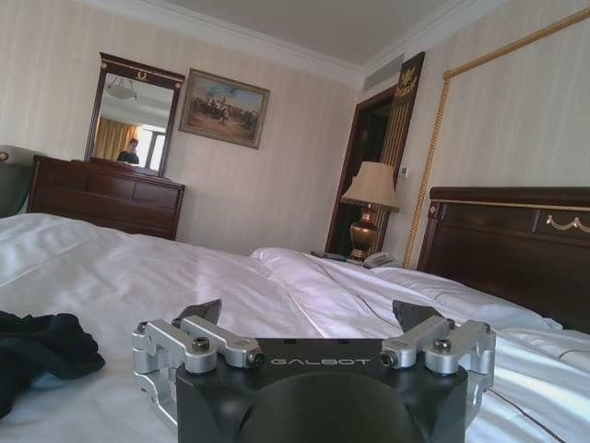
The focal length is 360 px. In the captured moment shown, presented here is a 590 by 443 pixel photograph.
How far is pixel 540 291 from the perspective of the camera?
4.911 ft

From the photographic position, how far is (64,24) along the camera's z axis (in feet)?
10.49

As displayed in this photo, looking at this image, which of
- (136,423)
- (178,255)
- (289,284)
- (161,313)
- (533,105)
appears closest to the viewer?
(136,423)

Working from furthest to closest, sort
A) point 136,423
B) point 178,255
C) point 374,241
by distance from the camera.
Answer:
point 374,241 > point 178,255 > point 136,423

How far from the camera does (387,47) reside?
332.6 cm

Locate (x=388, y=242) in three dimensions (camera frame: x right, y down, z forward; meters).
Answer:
(0.752, 0.140, 2.779)

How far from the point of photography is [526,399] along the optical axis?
1.921ft

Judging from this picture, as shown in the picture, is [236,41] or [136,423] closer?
[136,423]

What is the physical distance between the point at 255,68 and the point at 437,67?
1829 mm

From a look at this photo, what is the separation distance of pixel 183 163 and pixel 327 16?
187.8cm

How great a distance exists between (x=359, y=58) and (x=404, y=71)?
863 millimetres

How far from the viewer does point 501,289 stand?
1684mm

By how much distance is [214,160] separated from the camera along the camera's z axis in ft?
11.96

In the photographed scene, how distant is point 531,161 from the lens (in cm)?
169.8

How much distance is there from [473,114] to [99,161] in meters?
3.11

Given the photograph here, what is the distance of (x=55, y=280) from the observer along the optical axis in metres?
0.81

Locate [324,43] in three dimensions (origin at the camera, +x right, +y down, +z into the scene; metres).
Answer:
(0.337, -1.785, 3.554)

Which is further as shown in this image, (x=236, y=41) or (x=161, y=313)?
(x=236, y=41)

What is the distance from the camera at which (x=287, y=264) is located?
1.42 metres

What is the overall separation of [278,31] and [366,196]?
200.9 cm

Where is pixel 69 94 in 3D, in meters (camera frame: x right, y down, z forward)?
(-2.019, -1.181, 3.259)

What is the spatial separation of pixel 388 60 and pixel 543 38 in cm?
175.6

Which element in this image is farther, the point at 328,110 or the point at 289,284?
the point at 328,110
